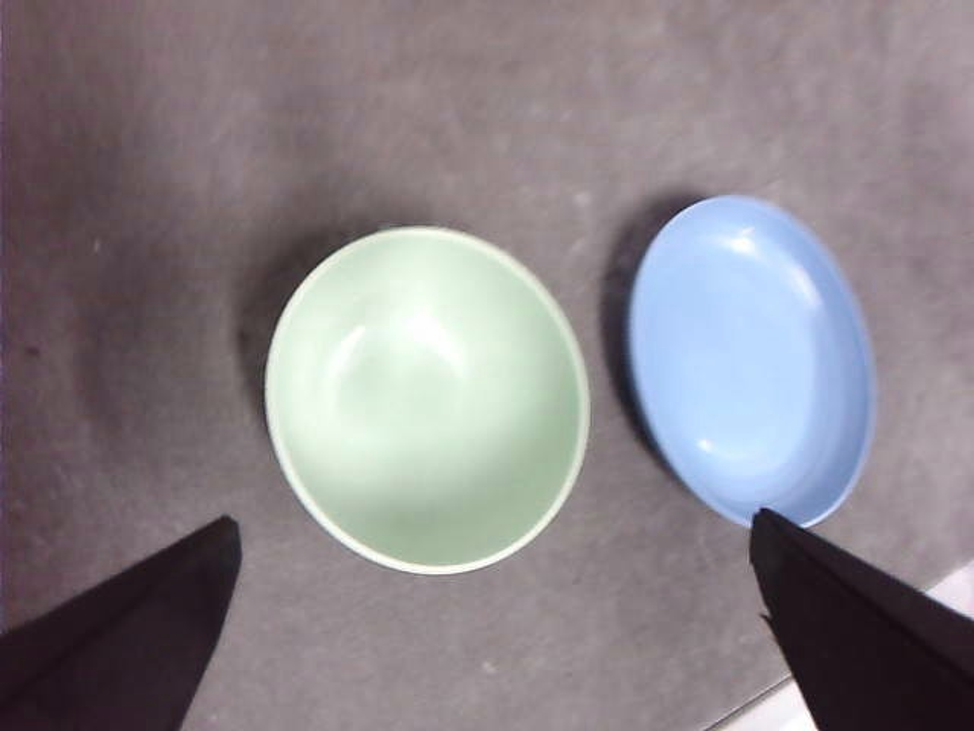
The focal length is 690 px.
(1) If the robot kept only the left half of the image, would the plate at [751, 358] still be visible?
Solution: no
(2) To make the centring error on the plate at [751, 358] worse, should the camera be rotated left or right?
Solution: left
